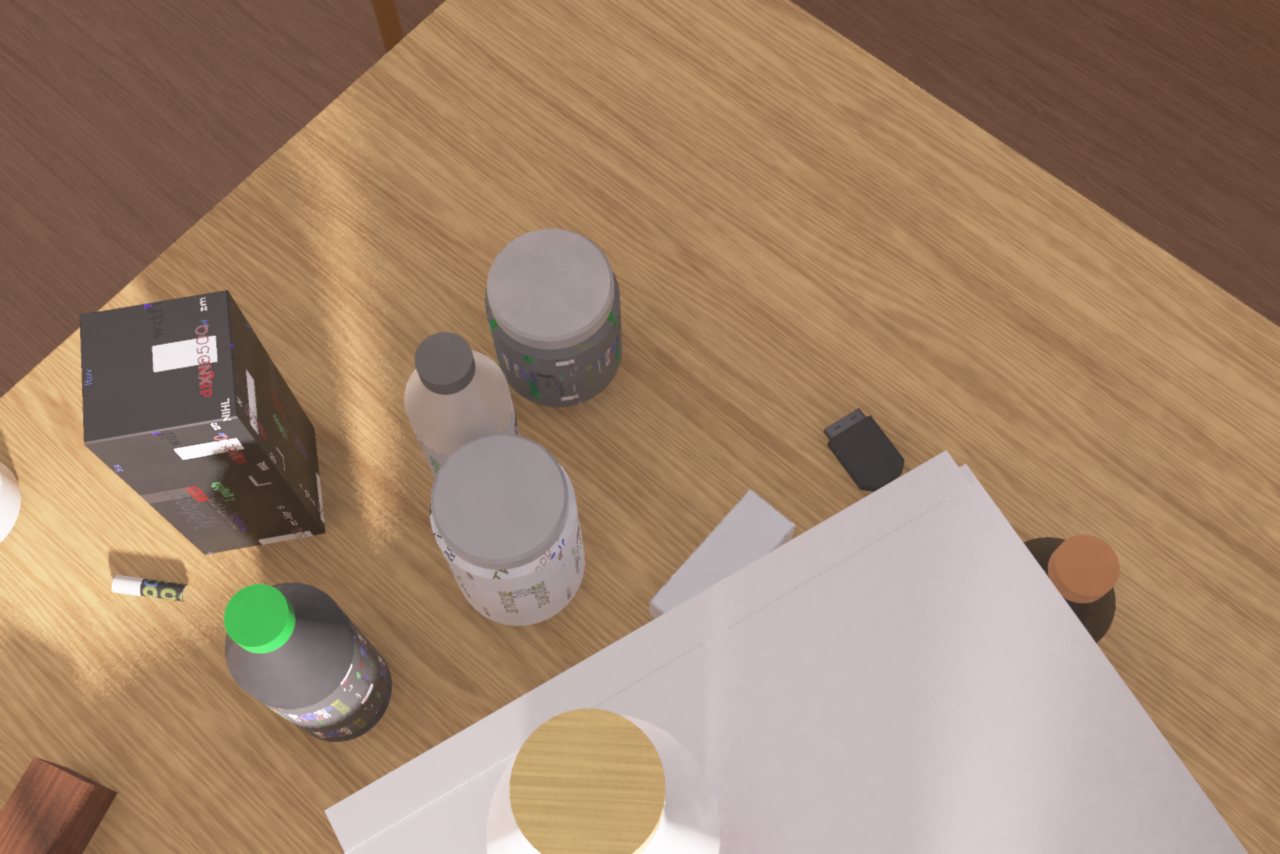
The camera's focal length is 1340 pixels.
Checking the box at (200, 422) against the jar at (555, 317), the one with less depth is the box.
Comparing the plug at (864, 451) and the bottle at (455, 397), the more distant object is the plug.
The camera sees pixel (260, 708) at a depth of 78.6 cm.
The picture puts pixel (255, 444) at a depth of 68.2 cm.
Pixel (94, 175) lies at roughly 167.6 cm from the camera.
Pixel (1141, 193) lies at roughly 165.6 cm from the camera.
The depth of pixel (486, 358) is 73.7 cm.
